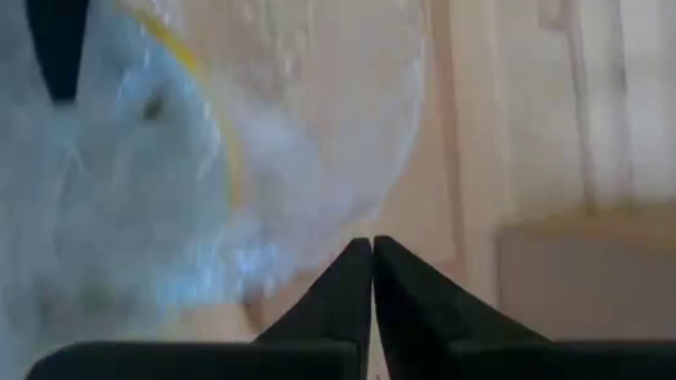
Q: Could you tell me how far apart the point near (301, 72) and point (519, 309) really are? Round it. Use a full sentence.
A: Going straight from the point near (301, 72) to point (519, 309) covers 20 cm.
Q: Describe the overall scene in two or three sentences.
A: The view is blurry and shows a dark gripper at the bottom over a light wooden surface. On the left is crumpled, translucent plastic-looking material with a curved yellow band across it. A brown, box-like object sits at the right edge.
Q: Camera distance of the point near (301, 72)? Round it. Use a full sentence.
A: Measured from the camera, the point near (301, 72) is 21 cm away.
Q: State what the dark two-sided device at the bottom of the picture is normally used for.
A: It is a gripper, used for grasping and holding objects.
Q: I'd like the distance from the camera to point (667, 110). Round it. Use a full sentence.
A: Point (667, 110) appears at a camera distance of 33 cm.
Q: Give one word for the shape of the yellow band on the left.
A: Curved
